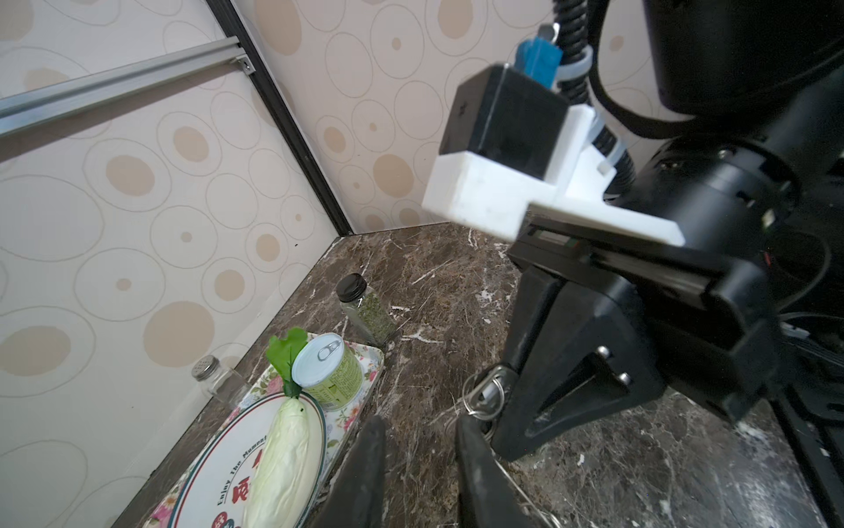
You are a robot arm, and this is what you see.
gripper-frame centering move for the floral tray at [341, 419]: Left 10.0 centimeters and down 25.2 centimeters
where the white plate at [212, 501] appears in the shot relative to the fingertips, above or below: Below
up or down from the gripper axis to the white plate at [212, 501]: Down
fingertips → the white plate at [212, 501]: 41.6 centimeters
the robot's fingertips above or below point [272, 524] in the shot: Above
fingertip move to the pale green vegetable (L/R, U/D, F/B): Left 14.8 centimeters, down 23.6 centimeters and forward 11.1 centimeters
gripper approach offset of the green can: 21.7 centimeters
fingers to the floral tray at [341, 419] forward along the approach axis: 19.3 centimeters
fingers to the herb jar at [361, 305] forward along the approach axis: 28.0 centimeters
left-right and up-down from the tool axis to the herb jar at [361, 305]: Left 7.9 centimeters and down 14.6 centimeters
